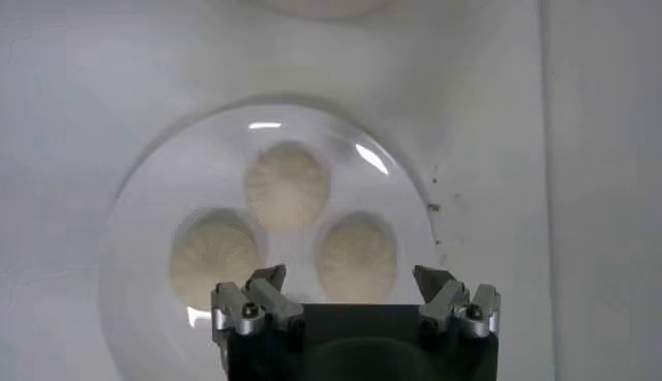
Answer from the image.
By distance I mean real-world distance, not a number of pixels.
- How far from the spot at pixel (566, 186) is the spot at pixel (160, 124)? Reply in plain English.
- About 440 mm, straight-line.
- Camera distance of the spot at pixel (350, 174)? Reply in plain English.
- 340 mm, roughly.
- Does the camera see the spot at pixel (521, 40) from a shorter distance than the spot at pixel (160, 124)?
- Nope.
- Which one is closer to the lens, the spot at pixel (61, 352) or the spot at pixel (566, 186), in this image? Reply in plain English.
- The spot at pixel (61, 352) is closest.
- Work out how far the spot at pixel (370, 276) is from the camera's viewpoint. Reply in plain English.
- 341 mm, roughly.
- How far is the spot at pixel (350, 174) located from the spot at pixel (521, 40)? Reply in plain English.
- Looks like 254 mm.
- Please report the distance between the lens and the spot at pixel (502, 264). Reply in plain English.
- I'd say 370 mm.
